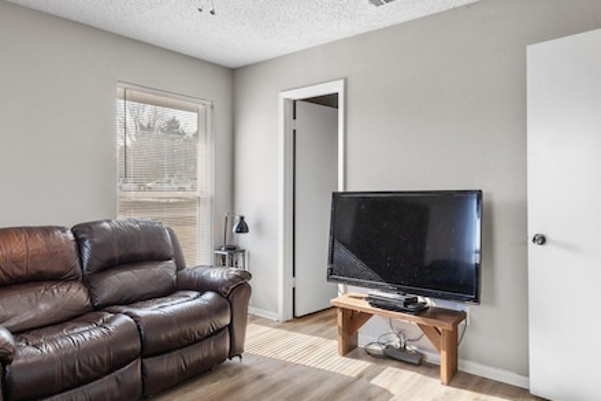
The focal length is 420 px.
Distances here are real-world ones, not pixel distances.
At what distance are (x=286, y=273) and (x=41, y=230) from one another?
2.06 metres

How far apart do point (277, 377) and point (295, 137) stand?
2222mm

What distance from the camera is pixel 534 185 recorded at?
2418 mm

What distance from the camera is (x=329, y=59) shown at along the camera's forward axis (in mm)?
3701

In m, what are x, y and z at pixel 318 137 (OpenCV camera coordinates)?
(0.20, -0.67, 4.41)

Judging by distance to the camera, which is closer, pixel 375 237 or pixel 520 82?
pixel 520 82

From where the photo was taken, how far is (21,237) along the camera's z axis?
2.82m

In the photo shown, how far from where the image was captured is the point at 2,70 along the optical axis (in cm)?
307

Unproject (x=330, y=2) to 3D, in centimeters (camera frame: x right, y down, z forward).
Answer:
(22, -139, 287)

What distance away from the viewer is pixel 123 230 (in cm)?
327

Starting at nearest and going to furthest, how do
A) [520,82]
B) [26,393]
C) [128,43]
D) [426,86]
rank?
[26,393] → [520,82] → [426,86] → [128,43]

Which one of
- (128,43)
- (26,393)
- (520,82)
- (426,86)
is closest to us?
(26,393)

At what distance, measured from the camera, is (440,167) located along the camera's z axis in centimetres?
302

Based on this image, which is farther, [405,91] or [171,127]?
[171,127]

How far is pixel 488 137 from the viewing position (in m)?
2.77

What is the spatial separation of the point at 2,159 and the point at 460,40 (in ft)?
10.9

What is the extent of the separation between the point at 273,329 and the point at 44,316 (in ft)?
6.20

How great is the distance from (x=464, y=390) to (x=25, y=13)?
13.1 feet

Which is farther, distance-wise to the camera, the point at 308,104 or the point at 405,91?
the point at 308,104

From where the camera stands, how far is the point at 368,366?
10.1 feet

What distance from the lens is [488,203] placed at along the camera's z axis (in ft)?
9.13

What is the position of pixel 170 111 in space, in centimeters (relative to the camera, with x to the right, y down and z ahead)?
(-123, -86, 412)

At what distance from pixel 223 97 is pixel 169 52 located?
2.32 ft
